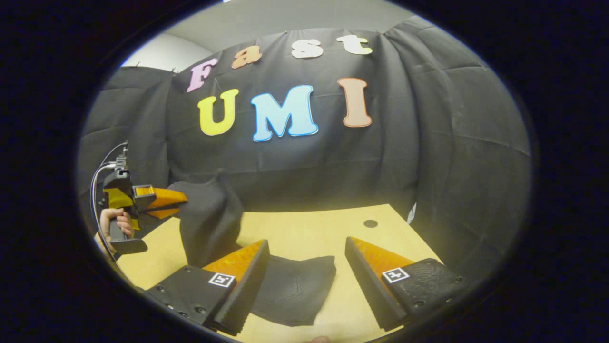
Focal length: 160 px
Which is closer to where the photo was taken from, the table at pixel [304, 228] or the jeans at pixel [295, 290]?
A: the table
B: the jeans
B
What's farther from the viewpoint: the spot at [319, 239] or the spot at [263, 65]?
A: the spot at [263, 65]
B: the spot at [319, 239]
A
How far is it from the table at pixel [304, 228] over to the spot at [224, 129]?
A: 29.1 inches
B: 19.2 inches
A
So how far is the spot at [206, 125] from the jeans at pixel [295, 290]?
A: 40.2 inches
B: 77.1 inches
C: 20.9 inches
A
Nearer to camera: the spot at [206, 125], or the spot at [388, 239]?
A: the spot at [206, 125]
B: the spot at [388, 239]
B
